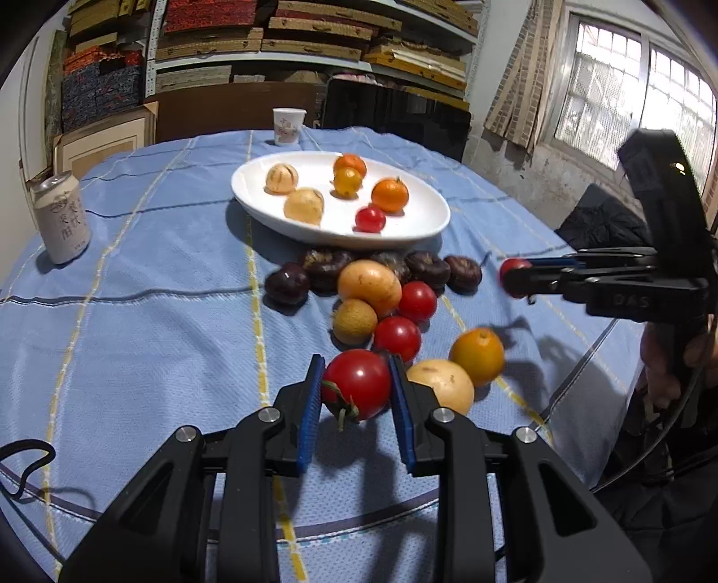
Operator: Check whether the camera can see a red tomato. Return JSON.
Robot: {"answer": true}
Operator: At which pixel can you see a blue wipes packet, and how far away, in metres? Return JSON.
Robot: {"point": null, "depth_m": null}
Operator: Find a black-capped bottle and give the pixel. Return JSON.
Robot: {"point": null}
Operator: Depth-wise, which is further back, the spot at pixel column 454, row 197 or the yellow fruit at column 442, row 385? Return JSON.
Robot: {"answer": "spot at pixel column 454, row 197"}
